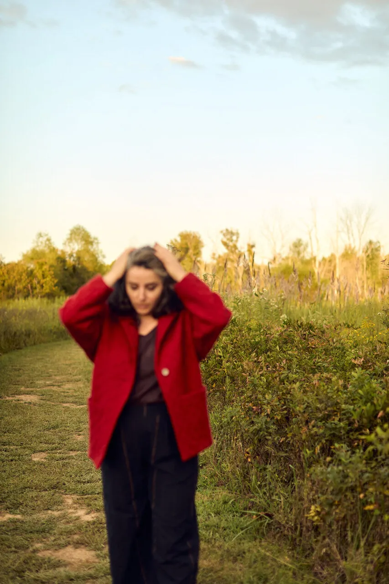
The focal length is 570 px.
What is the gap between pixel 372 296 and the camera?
976 centimetres

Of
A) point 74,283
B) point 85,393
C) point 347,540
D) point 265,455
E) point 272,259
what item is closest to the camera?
point 347,540

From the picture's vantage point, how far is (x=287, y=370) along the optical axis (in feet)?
14.4

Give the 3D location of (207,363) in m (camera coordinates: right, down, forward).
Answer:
(0.12, 0.67, 5.35)

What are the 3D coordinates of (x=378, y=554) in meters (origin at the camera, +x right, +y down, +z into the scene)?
(0.88, 1.26, 2.75)

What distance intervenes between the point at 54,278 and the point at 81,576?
24.3m

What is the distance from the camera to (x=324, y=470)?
2.88 meters

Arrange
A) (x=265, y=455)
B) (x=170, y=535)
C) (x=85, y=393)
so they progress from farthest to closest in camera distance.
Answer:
(x=85, y=393) → (x=265, y=455) → (x=170, y=535)

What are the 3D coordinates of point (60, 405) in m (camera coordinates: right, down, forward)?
(-1.82, 1.54, 7.79)

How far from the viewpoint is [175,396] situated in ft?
7.73

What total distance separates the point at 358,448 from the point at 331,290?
7.05 metres

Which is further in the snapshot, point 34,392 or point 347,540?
point 34,392

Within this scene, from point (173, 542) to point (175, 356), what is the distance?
764 mm

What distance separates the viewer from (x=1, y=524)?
3.99m

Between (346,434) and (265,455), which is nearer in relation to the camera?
(346,434)

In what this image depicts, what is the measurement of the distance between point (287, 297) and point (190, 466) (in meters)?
7.43

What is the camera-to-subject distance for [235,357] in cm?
517

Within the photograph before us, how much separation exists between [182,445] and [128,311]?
2.01 ft

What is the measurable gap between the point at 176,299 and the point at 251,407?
1579 mm

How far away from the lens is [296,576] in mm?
3055

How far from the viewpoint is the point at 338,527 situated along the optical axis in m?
2.92

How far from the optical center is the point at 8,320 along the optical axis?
13.9 m

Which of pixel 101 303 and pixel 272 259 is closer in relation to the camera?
pixel 101 303
